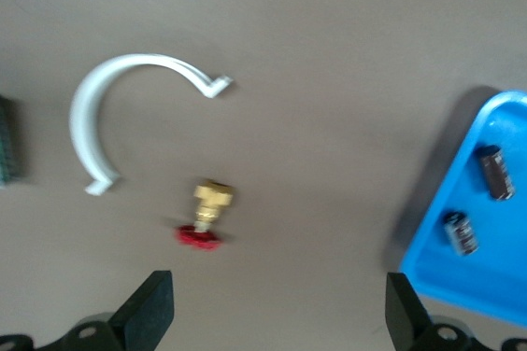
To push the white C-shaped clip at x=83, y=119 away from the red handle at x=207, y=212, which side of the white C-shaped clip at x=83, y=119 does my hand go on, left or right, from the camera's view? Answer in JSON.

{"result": "right"}

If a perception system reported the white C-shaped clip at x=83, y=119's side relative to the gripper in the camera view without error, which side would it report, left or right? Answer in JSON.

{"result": "left"}

